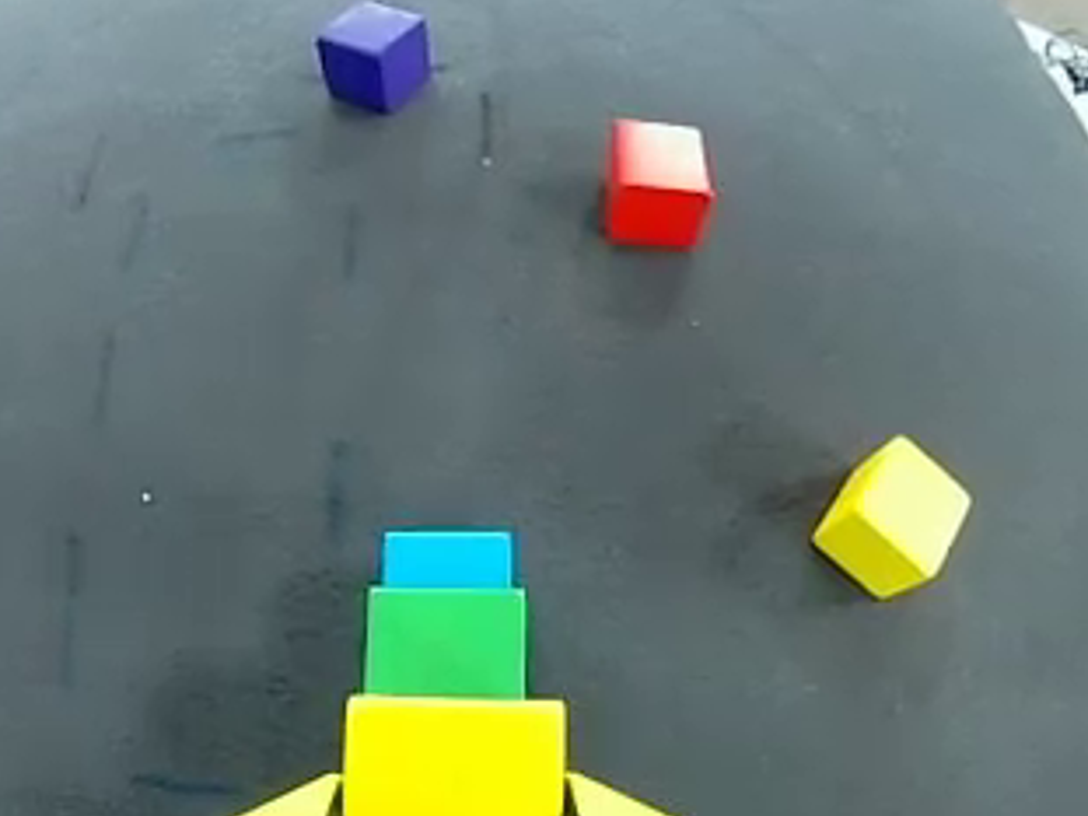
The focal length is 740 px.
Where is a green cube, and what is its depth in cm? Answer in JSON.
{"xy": [453, 646], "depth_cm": 13.8}
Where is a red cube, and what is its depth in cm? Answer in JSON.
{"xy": [662, 176], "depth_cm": 20.7}
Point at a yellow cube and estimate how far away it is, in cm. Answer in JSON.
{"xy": [893, 516], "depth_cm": 17.1}
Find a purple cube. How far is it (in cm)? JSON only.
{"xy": [372, 50], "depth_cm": 22.9}
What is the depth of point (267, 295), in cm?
23.4
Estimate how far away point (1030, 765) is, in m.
0.17
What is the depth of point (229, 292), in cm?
23.5
